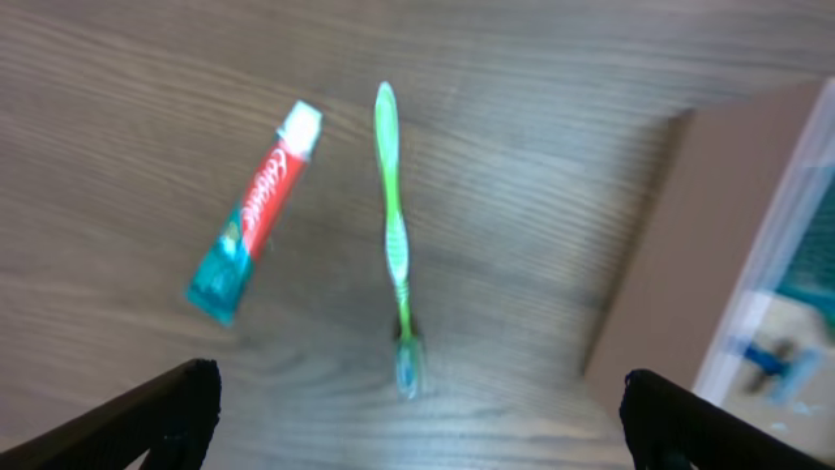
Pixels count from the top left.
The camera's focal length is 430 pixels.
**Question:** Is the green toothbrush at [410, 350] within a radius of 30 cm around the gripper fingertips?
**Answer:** yes

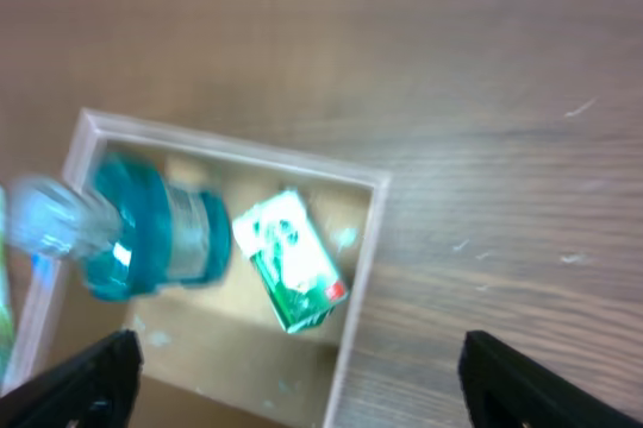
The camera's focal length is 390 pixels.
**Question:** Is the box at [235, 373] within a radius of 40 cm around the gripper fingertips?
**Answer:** yes

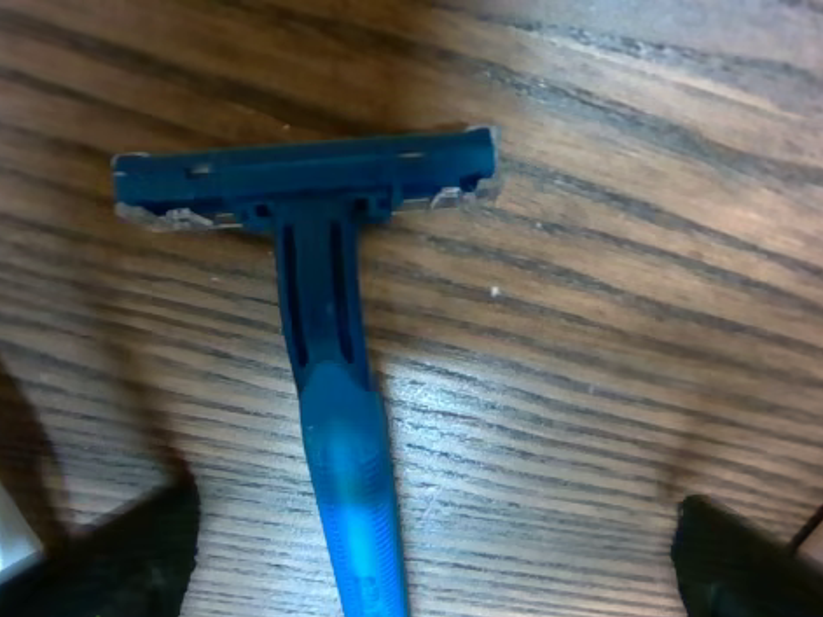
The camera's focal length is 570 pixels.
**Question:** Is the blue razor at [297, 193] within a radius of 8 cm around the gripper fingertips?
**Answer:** yes

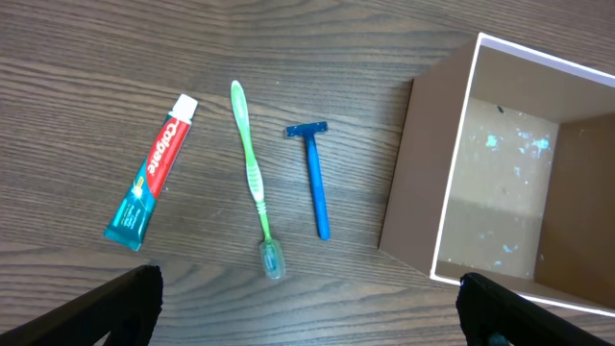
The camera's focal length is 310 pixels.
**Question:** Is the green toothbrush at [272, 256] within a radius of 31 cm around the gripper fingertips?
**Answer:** yes

